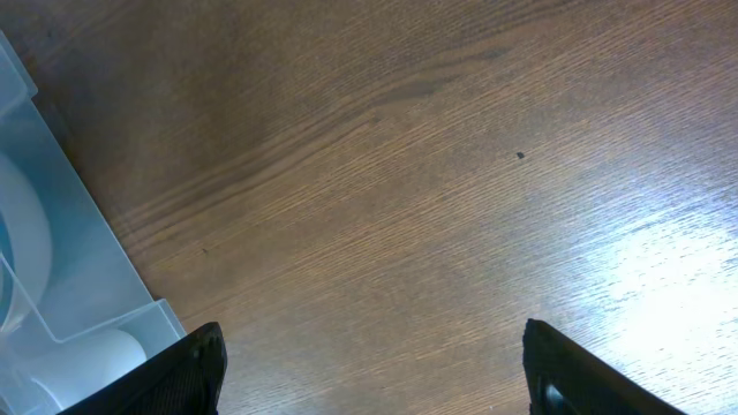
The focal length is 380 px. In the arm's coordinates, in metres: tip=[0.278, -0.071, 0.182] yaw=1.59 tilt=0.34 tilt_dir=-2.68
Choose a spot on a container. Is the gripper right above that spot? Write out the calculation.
Container: at (85, 324)
Where the gripper would land: (405, 221)
Error right in the picture ≈ -0.290 m
Error up in the picture ≈ -0.105 m
Picture right, in the arm's axes = (cos(yaw), sin(yaw)) = (cos(1.59), sin(1.59)) = (-0.019, 1.000)
Picture up, in the arm's axes = (-sin(yaw), cos(yaw)) = (-1.000, -0.019)
Move = error right · picture right + error up · picture up = -0.290 · (-0.019, 1.000) + (-0.105) · (-1.000, -0.019) = (0.111, -0.288) m
Target = tip + move = (0.278, -0.071) + (0.111, -0.288) = (0.389, -0.359) m
Length of the move = √(0.111² + (-0.288)²) = 0.309 m
Lined up (within 0.02 m)? 0.309 ≥ 0.02, so no
